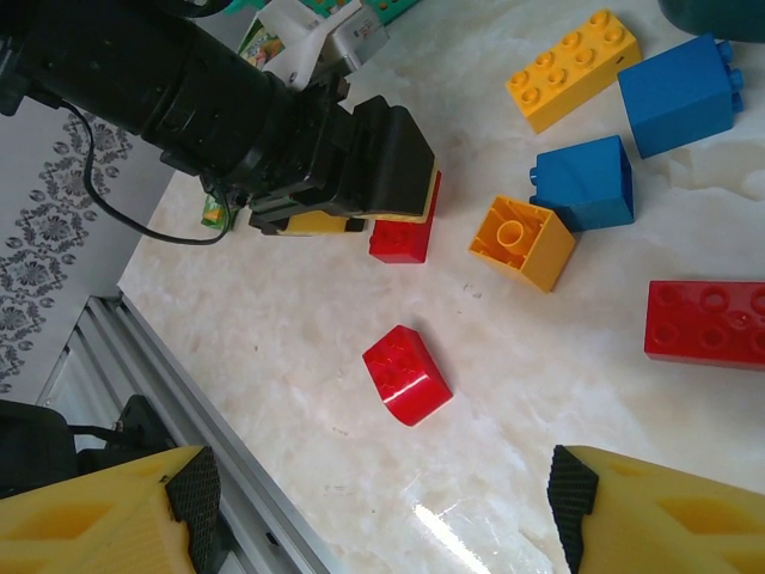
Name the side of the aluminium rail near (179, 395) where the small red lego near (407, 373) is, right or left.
right

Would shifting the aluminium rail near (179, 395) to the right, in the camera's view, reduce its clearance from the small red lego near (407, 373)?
yes

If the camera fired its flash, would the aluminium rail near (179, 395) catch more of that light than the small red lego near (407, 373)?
no

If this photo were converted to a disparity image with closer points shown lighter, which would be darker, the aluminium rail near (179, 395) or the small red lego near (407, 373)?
the aluminium rail

